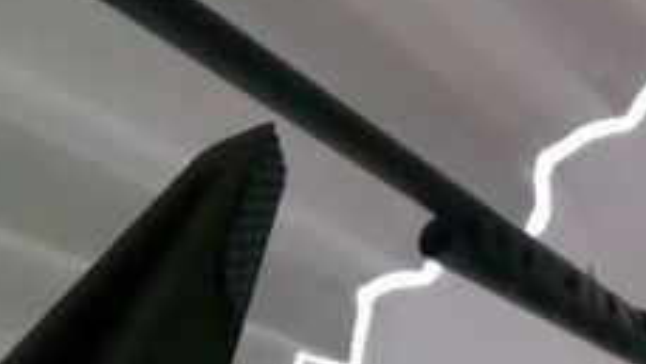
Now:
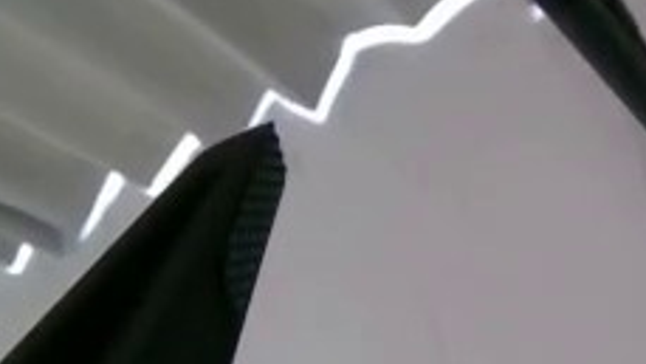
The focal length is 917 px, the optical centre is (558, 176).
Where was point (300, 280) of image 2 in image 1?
out of view
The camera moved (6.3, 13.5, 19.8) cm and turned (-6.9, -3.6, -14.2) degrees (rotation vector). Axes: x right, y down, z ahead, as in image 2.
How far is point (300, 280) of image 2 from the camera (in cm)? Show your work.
Same point in image 1: out of view, so can't triangulate
Depth by eye ≈ 120.7 cm
